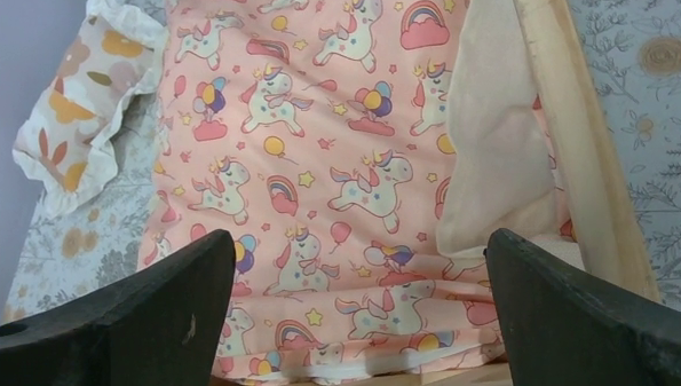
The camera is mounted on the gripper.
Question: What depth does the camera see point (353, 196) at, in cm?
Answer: 34.0 centimeters

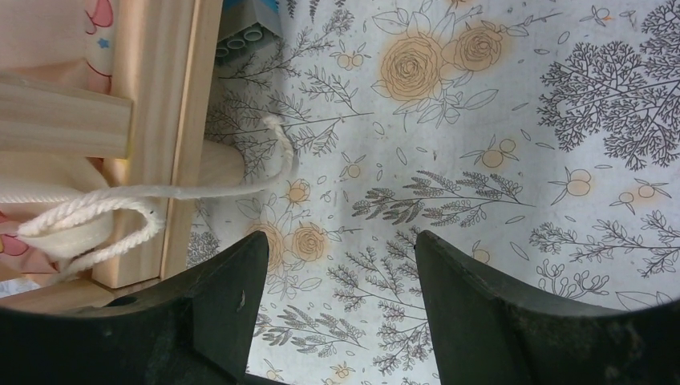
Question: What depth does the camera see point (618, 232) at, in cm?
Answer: 18.4 centimeters

